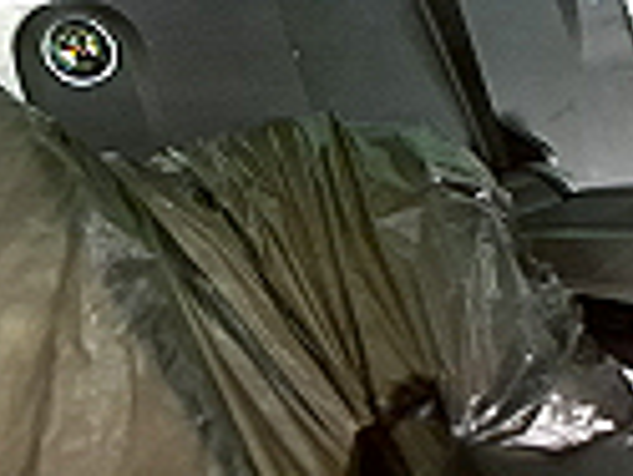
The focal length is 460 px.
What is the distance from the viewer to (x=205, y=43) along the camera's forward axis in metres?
0.417

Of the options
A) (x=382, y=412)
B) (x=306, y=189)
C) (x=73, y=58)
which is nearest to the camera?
(x=382, y=412)

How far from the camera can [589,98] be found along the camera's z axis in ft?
1.787

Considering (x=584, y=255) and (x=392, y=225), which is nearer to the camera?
(x=392, y=225)

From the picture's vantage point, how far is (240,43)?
0.428 m

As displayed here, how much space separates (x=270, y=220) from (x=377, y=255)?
3.4 centimetres

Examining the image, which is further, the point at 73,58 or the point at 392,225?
the point at 73,58

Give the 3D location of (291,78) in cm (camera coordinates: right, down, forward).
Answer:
(-2.4, -15.3, 44.2)

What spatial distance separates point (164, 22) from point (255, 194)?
0.326 meters

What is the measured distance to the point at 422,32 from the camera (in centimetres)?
49.6

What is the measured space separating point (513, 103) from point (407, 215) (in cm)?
44.3

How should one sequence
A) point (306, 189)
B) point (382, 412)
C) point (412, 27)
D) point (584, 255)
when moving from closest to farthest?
point (382, 412), point (306, 189), point (584, 255), point (412, 27)

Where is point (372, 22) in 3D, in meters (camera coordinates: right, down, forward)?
(0.058, -0.224, 0.479)

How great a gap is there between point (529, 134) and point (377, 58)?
194 mm

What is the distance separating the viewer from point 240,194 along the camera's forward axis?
0.147m

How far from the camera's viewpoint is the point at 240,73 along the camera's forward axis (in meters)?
0.427

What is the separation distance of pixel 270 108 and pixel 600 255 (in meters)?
0.313

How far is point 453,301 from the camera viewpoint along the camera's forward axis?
0.128 m

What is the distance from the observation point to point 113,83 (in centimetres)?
39.2

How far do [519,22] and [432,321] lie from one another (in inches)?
20.17

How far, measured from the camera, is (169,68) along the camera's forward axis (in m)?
0.406

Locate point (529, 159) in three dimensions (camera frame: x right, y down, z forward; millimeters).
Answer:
(237, -88, 512)

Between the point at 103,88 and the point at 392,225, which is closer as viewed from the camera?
the point at 392,225
